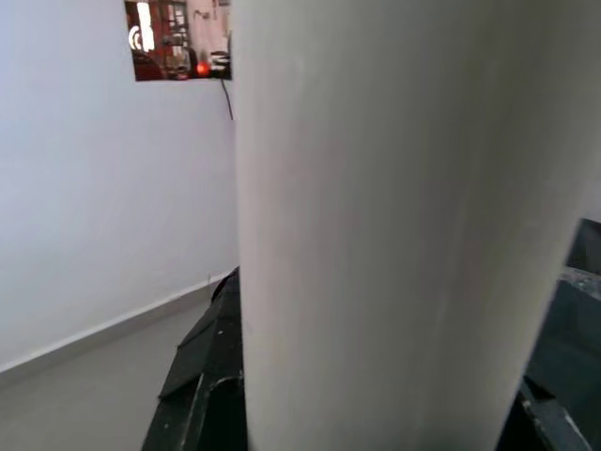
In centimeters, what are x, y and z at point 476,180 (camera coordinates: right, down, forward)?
(2.1, -0.5, 4.5)

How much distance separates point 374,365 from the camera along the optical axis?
5.6 cm

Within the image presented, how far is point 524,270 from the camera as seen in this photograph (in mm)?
52

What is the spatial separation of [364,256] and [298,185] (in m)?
0.013

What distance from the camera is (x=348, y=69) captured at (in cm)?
4.3

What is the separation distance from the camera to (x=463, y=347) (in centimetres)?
5.5

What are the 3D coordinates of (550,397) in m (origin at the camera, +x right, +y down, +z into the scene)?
(0.043, 0.031, 0.066)

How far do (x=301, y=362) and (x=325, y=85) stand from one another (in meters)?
0.040

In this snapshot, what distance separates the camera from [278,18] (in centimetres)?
4.4

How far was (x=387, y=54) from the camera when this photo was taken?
0.041 metres

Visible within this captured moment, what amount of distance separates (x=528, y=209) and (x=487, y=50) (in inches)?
0.80

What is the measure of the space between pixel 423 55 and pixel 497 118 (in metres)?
0.011

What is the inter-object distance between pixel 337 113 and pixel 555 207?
0.101 feet

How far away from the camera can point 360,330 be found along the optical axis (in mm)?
54

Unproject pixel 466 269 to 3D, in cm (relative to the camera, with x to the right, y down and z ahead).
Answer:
(2.1, 0.6, 5.0)

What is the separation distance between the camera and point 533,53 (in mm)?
41

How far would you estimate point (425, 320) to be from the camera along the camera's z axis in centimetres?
5.2

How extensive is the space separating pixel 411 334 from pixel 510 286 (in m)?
0.015
